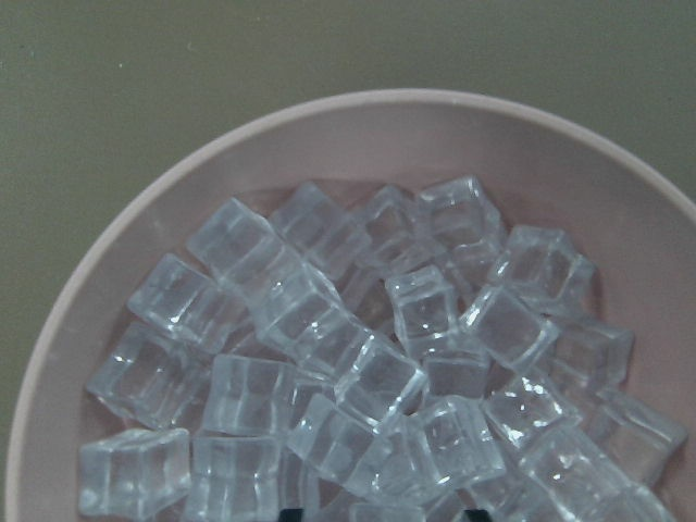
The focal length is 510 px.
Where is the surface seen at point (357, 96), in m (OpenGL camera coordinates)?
(0.002, 0.042, -0.126)

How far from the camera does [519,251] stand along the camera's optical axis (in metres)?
0.17

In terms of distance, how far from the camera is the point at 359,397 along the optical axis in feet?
0.53

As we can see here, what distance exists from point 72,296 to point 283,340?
60 millimetres

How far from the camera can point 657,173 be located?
0.741 ft

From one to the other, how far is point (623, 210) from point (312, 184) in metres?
0.10

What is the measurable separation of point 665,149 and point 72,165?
0.877ft

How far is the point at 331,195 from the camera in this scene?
0.17 metres

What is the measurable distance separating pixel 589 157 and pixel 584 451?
91 mm

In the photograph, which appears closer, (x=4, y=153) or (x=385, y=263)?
(x=385, y=263)

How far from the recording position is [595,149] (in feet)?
0.47

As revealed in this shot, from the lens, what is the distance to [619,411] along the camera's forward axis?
16.4 cm

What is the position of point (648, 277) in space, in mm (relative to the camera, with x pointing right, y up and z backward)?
(93, -4, -157)

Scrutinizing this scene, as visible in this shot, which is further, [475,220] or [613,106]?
[613,106]

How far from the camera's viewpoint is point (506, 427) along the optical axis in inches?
6.42

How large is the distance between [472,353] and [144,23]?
20.6 centimetres

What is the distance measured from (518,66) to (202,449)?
20.5 centimetres

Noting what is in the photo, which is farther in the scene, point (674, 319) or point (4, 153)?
point (4, 153)

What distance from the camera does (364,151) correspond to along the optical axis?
150 mm

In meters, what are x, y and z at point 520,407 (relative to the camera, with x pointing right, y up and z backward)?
(0.056, -0.047, -0.165)

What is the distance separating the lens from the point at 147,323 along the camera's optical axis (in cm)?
15.0
